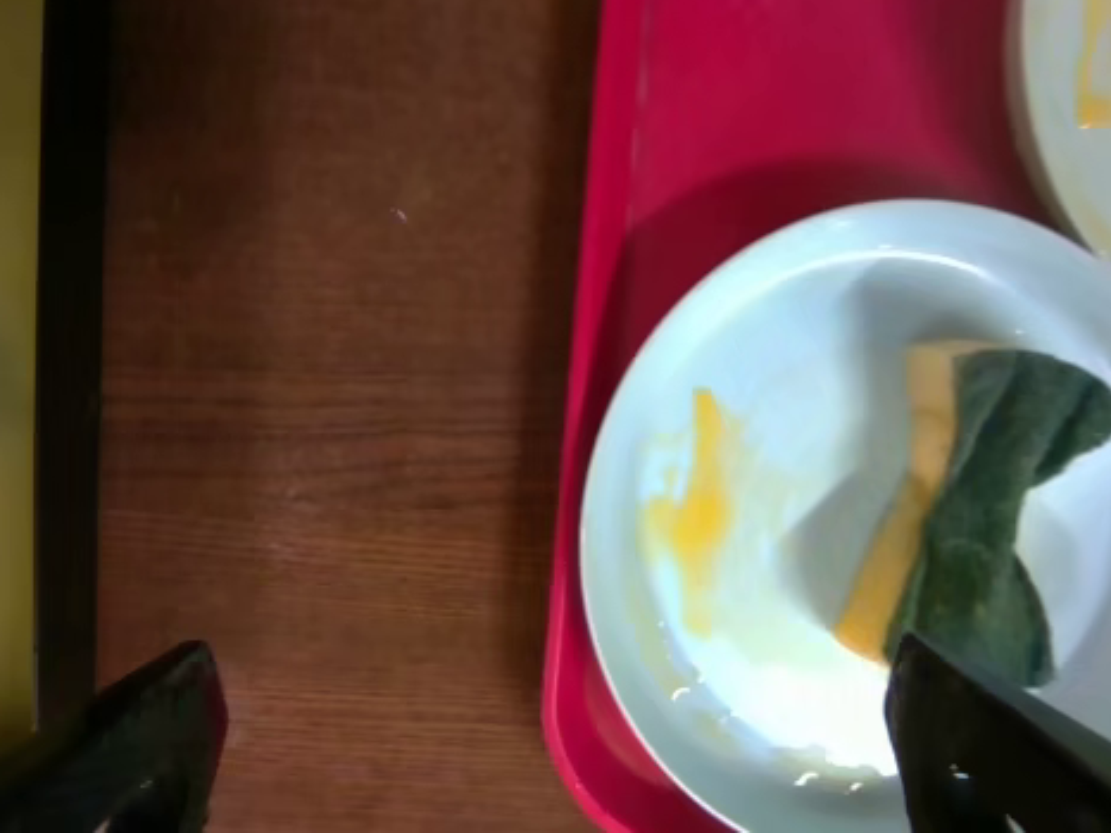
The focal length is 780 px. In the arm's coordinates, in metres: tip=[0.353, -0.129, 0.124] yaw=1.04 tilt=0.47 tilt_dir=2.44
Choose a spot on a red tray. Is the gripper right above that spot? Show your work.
Red tray: at (800, 91)
Going straight down, the gripper lands at: (519, 526)
Error right in the image ≈ 0.082 m
Error up in the image ≈ 0.129 m
Image right, in the arm's axes = (cos(yaw), sin(yaw)) = (cos(1.04), sin(1.04)) = (0.506, 0.862)
Image up, in the arm's axes = (-sin(yaw), cos(yaw)) = (-0.862, 0.506)
Move = error right × image right + error up × image up = 0.082 × (0.506, 0.862) + 0.129 × (-0.862, 0.506) = (-0.070, 0.136) m
New position = tip + move = (0.353, -0.129) + (-0.070, 0.136) = (0.283, 0.007) m
Length of the move = √((-0.070)² + 0.136²) = 0.153 m
Lined up (within 0.02 m)? 0.153 ≥ 0.02, so no
